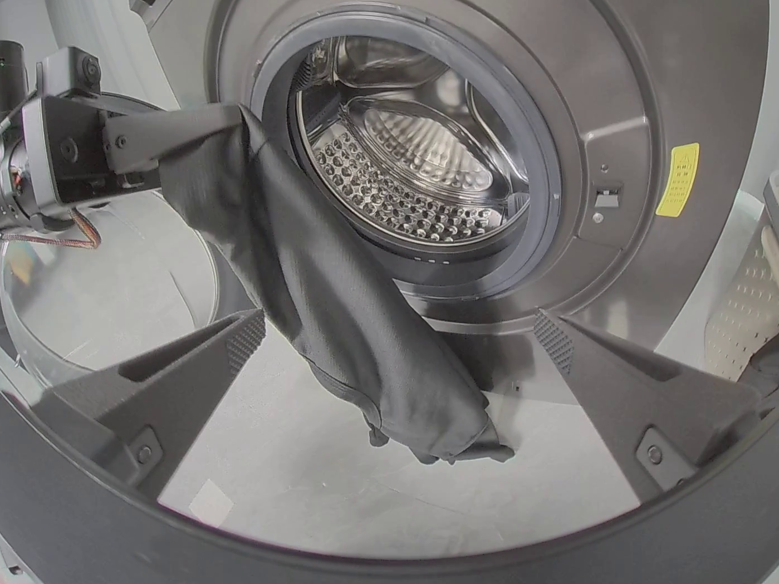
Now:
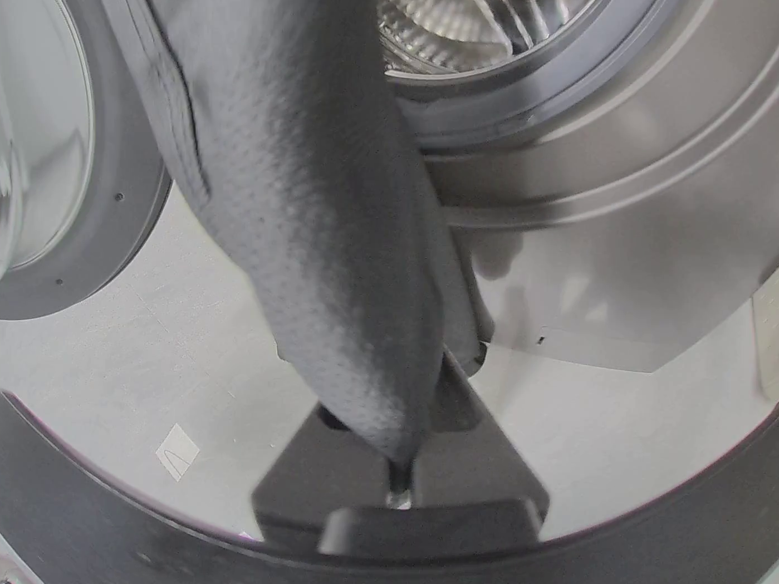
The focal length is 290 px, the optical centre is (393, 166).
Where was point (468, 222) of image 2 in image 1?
[455, 331]
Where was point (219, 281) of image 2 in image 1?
[280, 356]
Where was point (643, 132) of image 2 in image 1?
[531, 303]
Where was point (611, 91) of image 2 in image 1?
[510, 290]
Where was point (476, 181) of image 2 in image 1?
[456, 315]
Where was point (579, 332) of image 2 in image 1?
[539, 383]
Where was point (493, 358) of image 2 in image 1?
[491, 402]
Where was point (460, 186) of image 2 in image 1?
[448, 316]
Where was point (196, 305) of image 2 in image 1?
[263, 376]
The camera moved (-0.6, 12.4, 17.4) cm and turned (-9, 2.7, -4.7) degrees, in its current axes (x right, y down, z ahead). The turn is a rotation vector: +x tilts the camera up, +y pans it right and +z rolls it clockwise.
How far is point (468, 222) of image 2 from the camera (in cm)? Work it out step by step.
Match in image 1: (455, 331)
Lens distortion: too large to triangulate
Depth by eye ≈ 20.3 cm
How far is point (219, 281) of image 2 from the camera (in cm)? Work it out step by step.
Match in image 1: (280, 356)
Lens distortion: too large to triangulate
Depth by eye ≈ 50.1 cm
